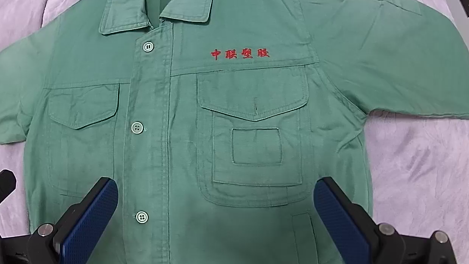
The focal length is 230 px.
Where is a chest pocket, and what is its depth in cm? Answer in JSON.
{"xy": [255, 156], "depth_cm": 25.8}
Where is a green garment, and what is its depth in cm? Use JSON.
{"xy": [213, 83], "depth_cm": 28.3}
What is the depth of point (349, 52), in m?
0.256
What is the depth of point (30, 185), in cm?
29.4
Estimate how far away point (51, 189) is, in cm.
28.9
